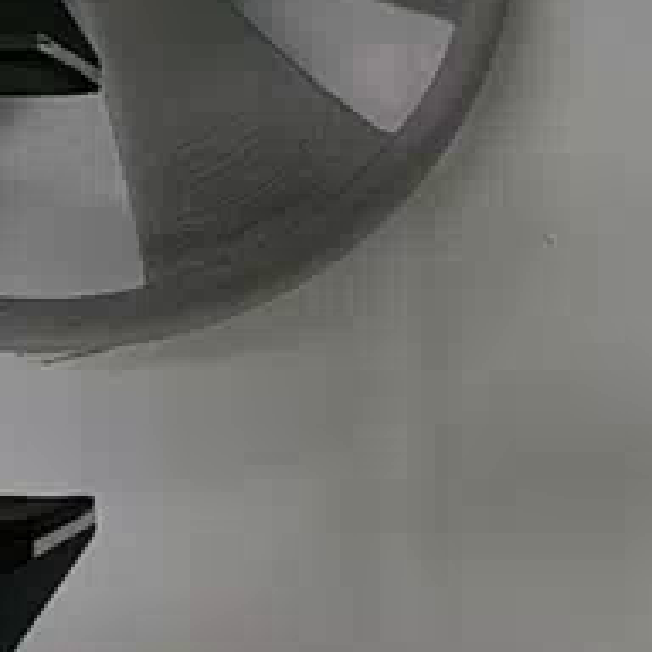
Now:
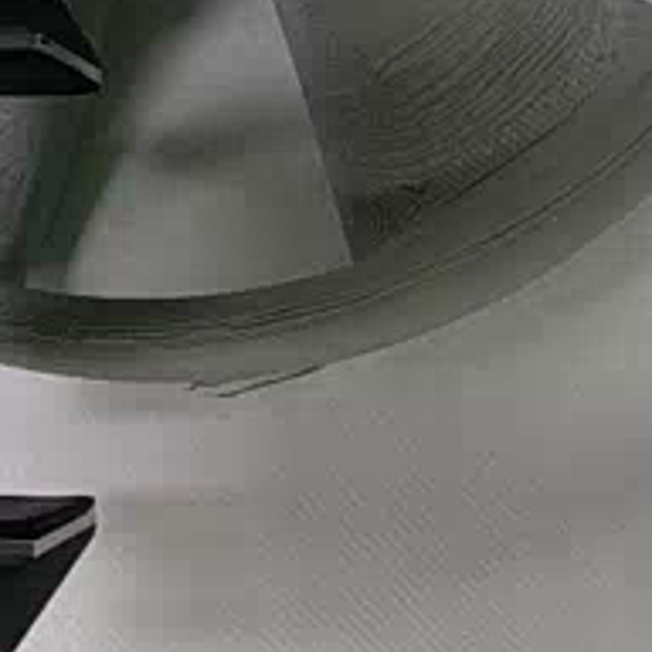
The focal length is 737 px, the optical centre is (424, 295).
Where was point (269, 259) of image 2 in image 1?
[80, 268]
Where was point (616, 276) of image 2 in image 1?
[327, 300]
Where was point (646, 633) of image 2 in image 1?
[321, 532]
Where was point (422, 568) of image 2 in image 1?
[175, 487]
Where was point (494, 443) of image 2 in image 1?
[232, 406]
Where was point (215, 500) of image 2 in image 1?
[28, 436]
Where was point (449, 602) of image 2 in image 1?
[192, 509]
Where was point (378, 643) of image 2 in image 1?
[140, 535]
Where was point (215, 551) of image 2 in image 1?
[25, 471]
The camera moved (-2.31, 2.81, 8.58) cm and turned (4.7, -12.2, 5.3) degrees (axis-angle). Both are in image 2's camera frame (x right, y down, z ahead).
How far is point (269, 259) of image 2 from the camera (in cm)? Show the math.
In image 1: (80, 268)
Lens distortion: small
Without the rotation = (80, 268) rotated by (-4.7, 12.2, -5.3) degrees = (257, 351)
Shift in y = 351 - 259 = 92 px
Pixels from centre = 351 - 295 = 56 px
Depth = (focal length × move down - pixels from centre × move ahead) / shift = (737 × 2.81 - 56 × 8.58) / 92 = (2070.97 - 480.48) / 92 = 1590.49 / 92 = 17.3 cm
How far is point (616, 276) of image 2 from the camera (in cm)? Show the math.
In image 1: (327, 300)
Lens distortion: small
Without the rotation = (327, 300) rotated by (-4.7, 12.2, -5.3) degrees = (488, 362)
Shift in x = 488 - 616 = -128 px
Pixels from centre = 488 - 424 = 64 px
Depth = (focal length × move right - pixels from centre × move ahead) / shift = (737 × (-2.31) - 64 × 8.58) / (-128) = (-1702.47 - 549.12) / (-128) = -2251.59 / (-128) = 17.6 cm
